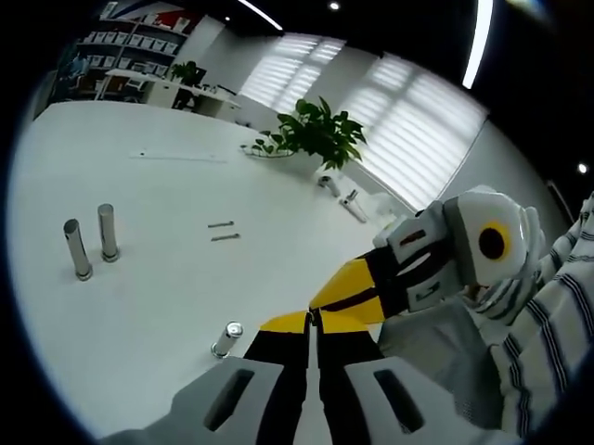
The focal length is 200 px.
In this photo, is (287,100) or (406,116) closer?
(406,116)

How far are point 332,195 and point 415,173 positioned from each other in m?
1.711

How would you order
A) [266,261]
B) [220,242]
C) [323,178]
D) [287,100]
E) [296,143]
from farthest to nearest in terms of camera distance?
[287,100] → [323,178] → [296,143] → [266,261] → [220,242]

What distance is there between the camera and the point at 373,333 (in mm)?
299

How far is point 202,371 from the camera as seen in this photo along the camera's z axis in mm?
122

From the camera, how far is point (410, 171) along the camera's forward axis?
209.9 cm

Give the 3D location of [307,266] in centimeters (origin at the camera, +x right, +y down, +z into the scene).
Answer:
(-0.5, 7.4, 35.6)

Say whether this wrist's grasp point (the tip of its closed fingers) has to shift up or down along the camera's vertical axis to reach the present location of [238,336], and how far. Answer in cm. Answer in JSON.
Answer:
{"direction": "down", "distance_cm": 2.4}

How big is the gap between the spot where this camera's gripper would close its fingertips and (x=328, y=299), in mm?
15

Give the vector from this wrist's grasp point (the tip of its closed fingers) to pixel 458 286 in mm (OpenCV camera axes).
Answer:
(122, -8, 10)

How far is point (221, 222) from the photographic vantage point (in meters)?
0.308

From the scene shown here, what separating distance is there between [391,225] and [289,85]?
11.710ft

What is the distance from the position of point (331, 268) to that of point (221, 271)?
231 millimetres

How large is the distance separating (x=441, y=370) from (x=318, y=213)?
0.522 metres

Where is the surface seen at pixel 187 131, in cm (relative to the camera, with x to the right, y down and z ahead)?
(-43.7, -33.8, 53.8)

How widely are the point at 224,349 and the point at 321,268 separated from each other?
10.21 inches

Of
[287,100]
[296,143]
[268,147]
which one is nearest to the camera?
[268,147]

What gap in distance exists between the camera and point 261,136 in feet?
3.759

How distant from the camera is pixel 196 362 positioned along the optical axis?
4.94 inches

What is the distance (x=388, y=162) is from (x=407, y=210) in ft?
2.095

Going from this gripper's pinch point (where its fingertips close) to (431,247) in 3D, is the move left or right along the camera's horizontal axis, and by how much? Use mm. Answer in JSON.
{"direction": "right", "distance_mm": 90}

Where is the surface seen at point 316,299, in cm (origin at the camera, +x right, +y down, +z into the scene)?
(0.4, 4.9, 12.4)

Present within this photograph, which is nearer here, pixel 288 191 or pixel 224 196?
pixel 224 196

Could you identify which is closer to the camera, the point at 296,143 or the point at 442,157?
the point at 296,143

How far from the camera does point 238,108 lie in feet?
8.787

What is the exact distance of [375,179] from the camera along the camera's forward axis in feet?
7.503

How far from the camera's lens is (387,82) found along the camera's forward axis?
6.579ft
